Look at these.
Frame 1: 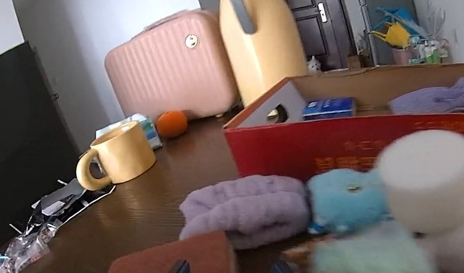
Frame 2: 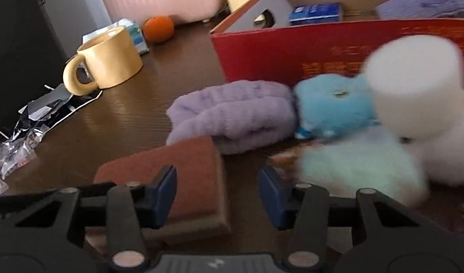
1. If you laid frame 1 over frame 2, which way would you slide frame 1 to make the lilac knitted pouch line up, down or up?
up
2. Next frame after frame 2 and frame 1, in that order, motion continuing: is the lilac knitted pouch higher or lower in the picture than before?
lower
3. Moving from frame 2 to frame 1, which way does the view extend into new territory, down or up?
up
